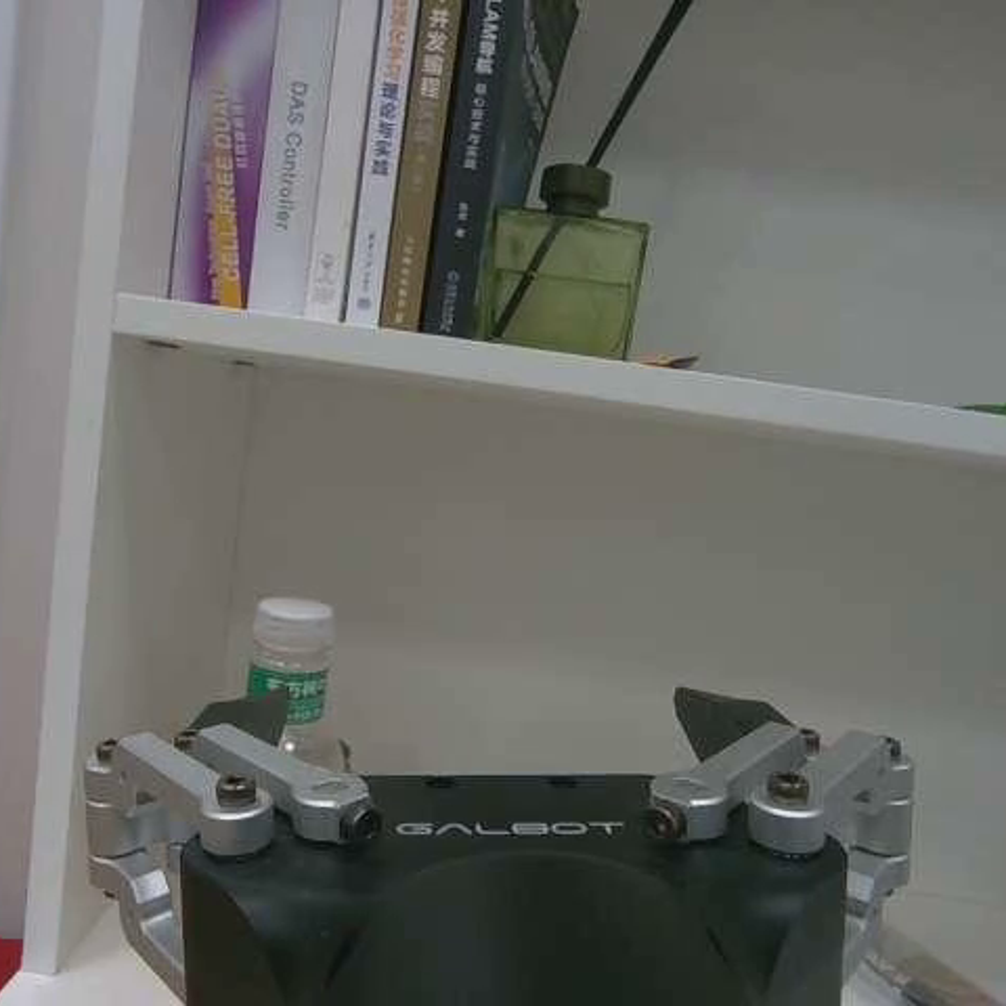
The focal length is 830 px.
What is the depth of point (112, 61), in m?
0.37
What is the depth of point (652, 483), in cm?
61.0
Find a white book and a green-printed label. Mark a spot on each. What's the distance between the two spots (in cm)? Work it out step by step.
White book: at (300, 78), depth ≈ 41.9 cm
Green-printed label: at (304, 686), depth ≈ 41.6 cm
Gap across the image ≈ 30.9 cm
Depth gap = 41.9 − 41.6 = 0.3 cm
Straight-line distance = √(gap across the image² + depth gap²) = √(30.9² + 0.3²) = 30.9 cm
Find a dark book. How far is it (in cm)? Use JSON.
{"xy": [514, 47], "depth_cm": 41.4}
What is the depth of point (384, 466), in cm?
62.0
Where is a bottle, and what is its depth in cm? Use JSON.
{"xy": [579, 298], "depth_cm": 47.7}
